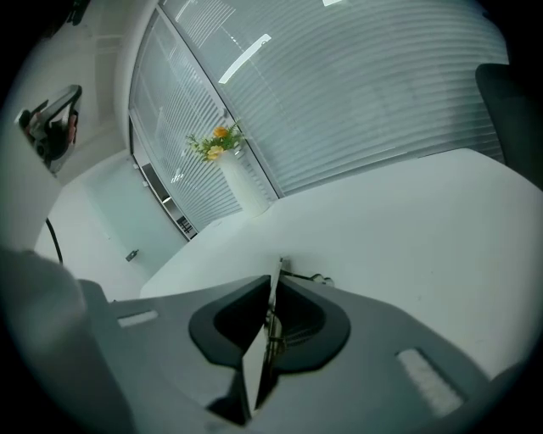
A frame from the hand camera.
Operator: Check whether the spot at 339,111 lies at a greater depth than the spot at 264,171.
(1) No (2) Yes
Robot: 1
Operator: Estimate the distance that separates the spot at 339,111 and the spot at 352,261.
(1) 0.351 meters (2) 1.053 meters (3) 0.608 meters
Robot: 1
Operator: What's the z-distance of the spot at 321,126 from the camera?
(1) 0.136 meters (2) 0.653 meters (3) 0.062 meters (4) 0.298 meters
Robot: 4
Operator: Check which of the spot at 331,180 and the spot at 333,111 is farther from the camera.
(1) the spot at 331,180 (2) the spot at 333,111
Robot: 1
